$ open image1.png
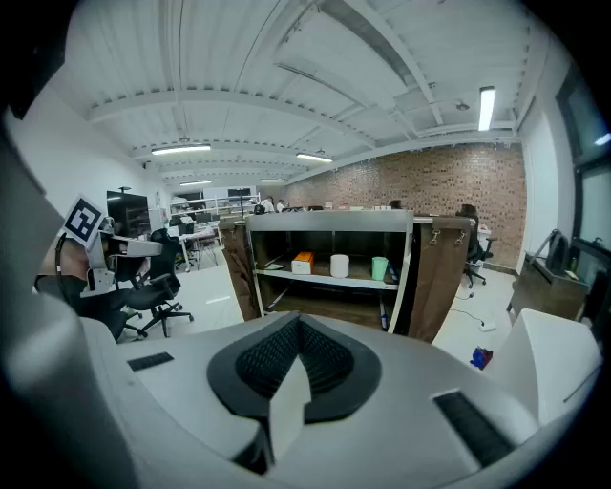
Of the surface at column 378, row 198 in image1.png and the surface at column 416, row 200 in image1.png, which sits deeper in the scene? the surface at column 378, row 198 in image1.png
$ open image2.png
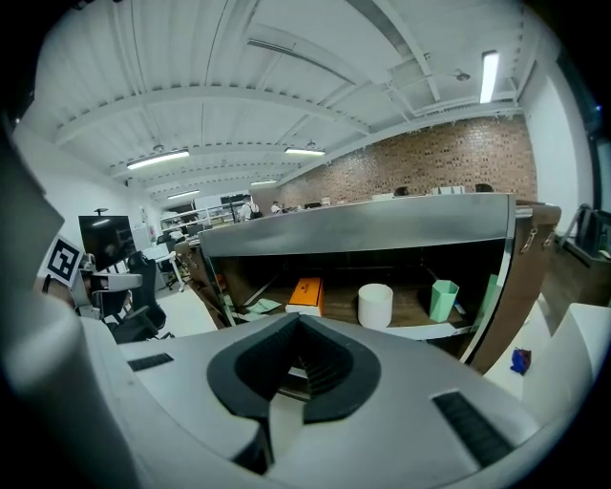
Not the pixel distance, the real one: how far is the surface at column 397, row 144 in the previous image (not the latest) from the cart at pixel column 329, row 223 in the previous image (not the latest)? 385 cm
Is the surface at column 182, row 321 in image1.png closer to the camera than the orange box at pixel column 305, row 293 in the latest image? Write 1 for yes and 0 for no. 0
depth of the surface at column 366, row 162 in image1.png 342 cm
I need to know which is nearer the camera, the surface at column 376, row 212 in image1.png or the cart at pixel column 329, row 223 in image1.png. the surface at column 376, row 212 in image1.png
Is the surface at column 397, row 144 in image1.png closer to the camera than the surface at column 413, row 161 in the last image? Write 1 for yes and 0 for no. 0
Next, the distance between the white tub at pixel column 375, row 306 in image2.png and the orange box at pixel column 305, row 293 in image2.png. 19 cm
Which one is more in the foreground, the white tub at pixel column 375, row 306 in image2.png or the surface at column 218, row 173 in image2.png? the white tub at pixel column 375, row 306 in image2.png
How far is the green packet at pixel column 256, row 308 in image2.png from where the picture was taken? 48 cm
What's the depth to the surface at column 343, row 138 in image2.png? 328 cm
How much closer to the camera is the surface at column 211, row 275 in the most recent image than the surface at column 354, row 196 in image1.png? 347 cm
